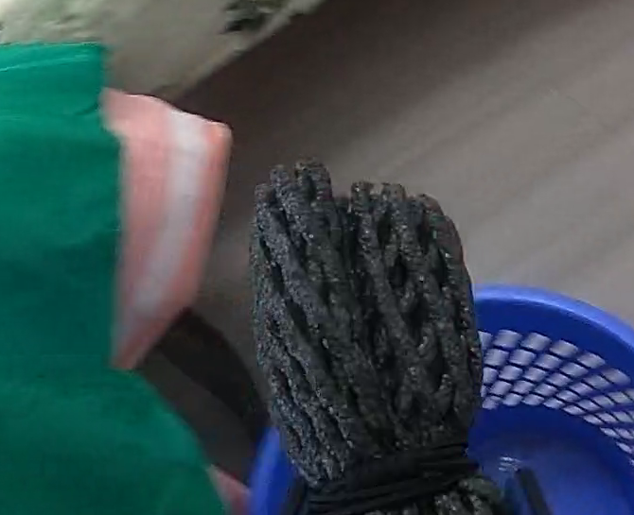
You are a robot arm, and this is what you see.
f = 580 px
Give me the range from the camera to pixel (258, 100). Measure in millimeters. Just the number.
899
farther from camera: pixel (535, 148) or pixel (54, 136)?
pixel (535, 148)
From the camera, how far is pixel (441, 429) (millimeters)? Just the number.
99
Tell me the distance from the camera to pixel (374, 206). Measure in millimeters. Just the number.
119
Give me the depth of pixel (220, 24). Measure in millimeters. Just the number.
614
Could you work out the distance between pixel (266, 241) and pixel (258, 100) (millimeters)? Just the number.
817
